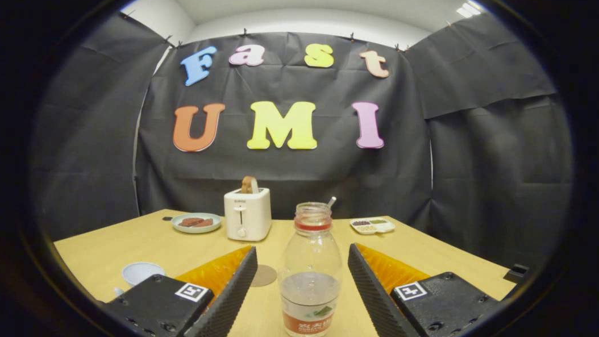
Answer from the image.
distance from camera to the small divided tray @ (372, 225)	61.1 cm
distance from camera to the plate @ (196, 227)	51.7 cm
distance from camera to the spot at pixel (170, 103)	91.2 cm
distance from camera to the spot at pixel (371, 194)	89.6 cm
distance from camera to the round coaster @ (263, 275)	31.3 cm
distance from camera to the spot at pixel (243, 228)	50.5 cm
